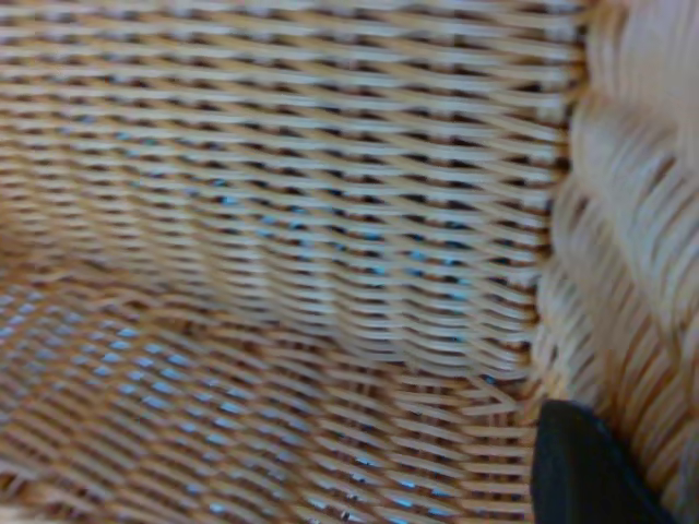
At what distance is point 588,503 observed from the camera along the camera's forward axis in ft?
0.30

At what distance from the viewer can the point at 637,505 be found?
9.0cm

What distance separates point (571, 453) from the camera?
0.10 metres

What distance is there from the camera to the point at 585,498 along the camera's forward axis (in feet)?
0.30
